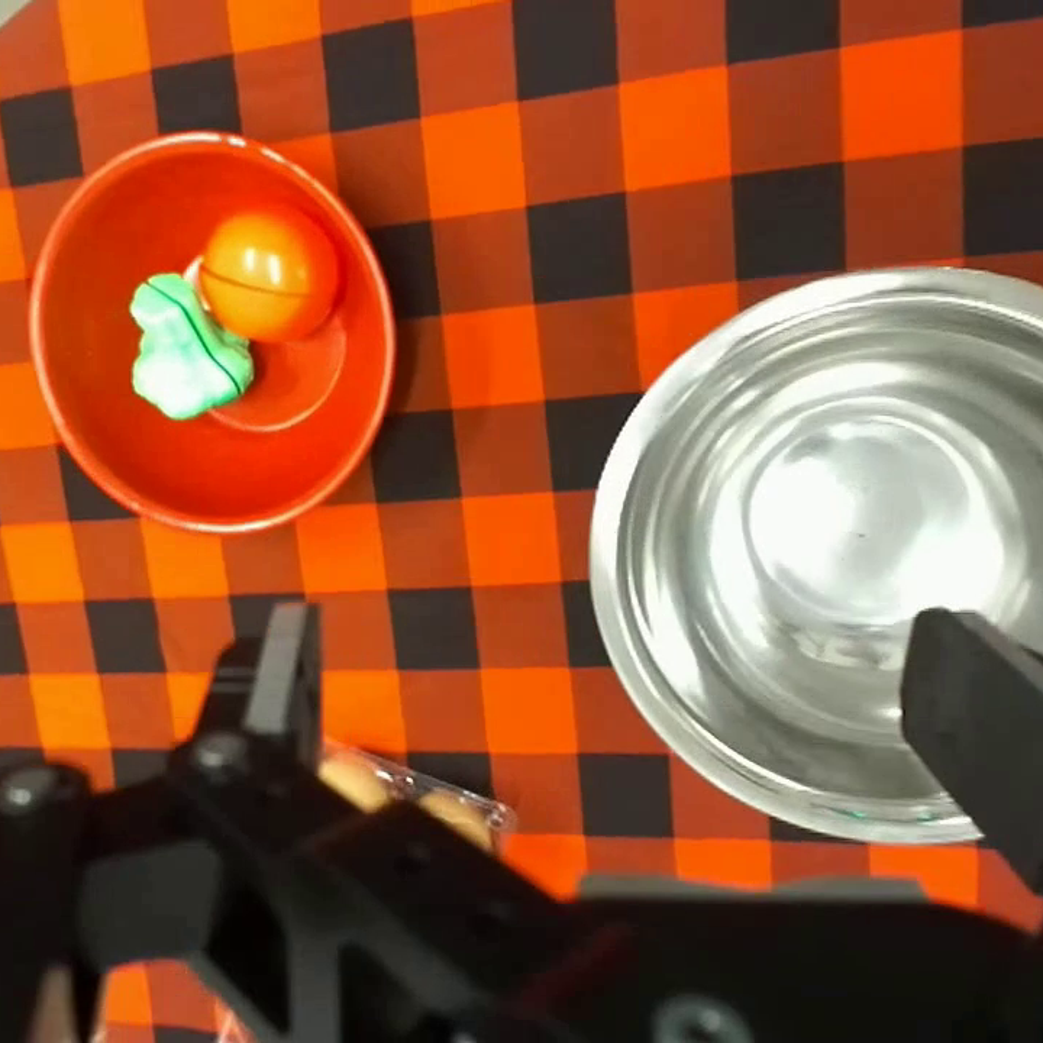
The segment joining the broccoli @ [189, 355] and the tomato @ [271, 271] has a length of 5 centimetres.
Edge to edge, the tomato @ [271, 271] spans 6 centimetres.
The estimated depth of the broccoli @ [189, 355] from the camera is 45 centimetres.
